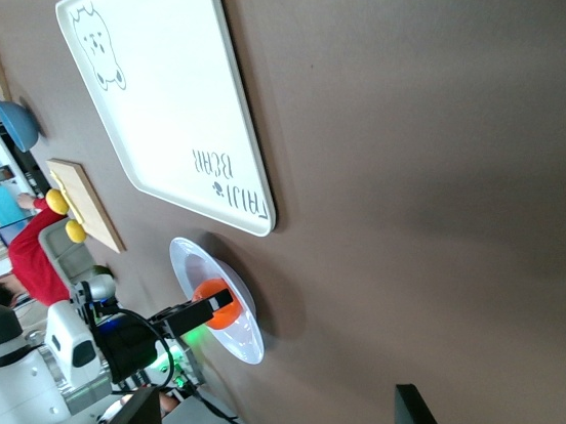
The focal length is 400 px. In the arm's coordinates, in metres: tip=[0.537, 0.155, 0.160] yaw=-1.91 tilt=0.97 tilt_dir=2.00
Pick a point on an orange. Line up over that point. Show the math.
Orange: at (228, 313)
Spot straight below the gripper: (469, 222)
Gap right in the image ≈ -0.263 m
Gap up in the image ≈ -0.290 m
Image right, in the arm's axes = (cos(yaw), sin(yaw)) = (cos(-1.91), sin(-1.91)) = (-0.333, -0.943)
Image up, in the arm's axes = (-sin(yaw), cos(yaw)) = (0.943, -0.333)
Move = gap right × image right + gap up × image up = -0.263 × (-0.333, -0.943) + (-0.290) × (0.943, -0.333) = (-0.186, 0.345) m
Goal = tip + move = (0.537, 0.155) + (-0.186, 0.345) = (0.351, 0.500) m
Distance to move = √((-0.186)² + 0.345²) = 0.392 m
Already lined up (within 0.02 m)? 0.392 ≥ 0.02, so no
